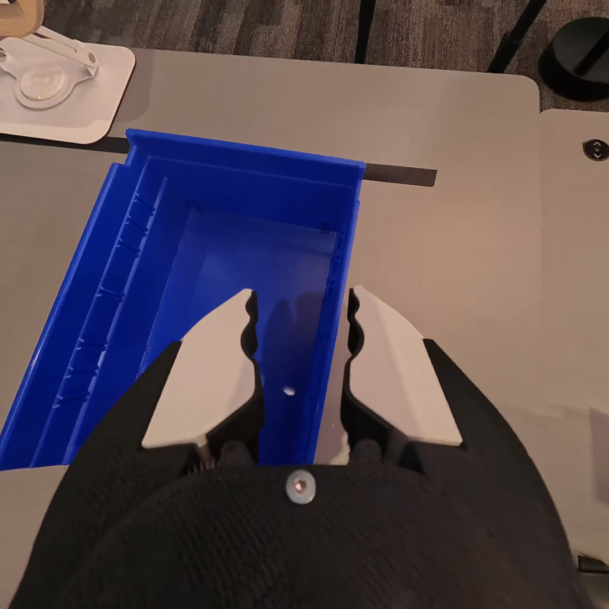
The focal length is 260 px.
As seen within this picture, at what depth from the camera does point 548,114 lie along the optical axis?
0.37 m

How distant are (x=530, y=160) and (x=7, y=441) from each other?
566mm

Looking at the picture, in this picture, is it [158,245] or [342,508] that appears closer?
[342,508]

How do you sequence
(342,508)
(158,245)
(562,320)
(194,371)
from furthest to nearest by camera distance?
(562,320), (158,245), (194,371), (342,508)

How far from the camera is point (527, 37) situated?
1.24 m

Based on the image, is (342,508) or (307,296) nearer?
(342,508)

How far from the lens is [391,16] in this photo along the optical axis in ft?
4.32

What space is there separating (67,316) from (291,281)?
198 millimetres

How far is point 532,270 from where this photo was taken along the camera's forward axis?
288 millimetres

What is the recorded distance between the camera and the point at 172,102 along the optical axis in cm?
36.3

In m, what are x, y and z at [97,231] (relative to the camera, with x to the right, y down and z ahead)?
(-0.172, -0.060, 0.216)

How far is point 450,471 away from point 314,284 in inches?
9.72

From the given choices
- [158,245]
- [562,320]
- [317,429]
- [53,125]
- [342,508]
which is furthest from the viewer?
[53,125]

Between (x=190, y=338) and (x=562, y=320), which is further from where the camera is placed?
(x=562, y=320)

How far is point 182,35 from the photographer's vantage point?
1.36 meters

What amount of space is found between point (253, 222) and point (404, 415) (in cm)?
29.2

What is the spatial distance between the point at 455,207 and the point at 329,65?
0.27 metres

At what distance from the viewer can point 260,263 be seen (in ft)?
1.00

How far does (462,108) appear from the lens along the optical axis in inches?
13.28

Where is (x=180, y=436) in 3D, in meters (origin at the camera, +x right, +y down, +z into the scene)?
(-0.030, 0.032, 0.063)

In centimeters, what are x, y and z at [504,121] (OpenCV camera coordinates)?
(25.3, -23.2, 33.0)

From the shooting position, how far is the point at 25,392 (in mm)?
186

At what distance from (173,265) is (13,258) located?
20.7cm
